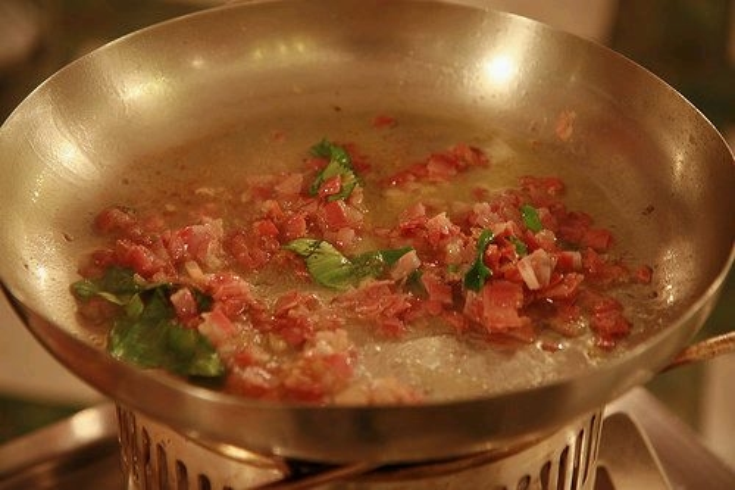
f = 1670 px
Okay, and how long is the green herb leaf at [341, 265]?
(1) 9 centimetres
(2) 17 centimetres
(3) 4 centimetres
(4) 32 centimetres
(3) 4 centimetres
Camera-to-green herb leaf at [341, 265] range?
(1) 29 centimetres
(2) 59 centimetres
(2) 59 centimetres
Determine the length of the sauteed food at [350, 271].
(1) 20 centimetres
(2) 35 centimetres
(1) 20 centimetres
